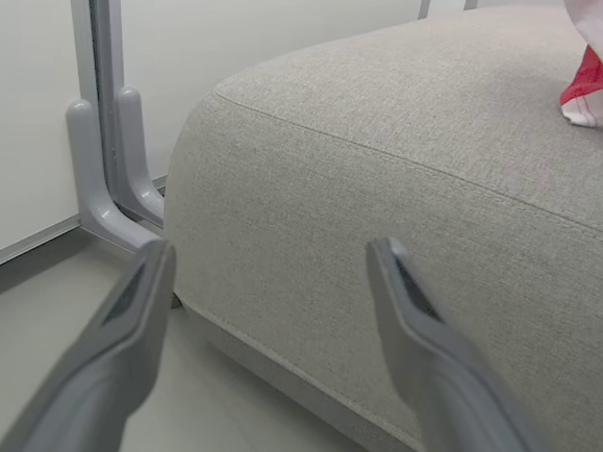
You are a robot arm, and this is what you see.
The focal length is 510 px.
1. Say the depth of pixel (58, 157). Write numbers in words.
twenty-five inches
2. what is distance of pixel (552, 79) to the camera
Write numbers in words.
seventeen inches
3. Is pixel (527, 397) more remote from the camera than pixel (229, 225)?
no
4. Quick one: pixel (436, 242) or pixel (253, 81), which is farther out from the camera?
pixel (253, 81)
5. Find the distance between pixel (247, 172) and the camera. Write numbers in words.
sixteen inches
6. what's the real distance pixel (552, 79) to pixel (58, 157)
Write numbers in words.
twenty-two inches
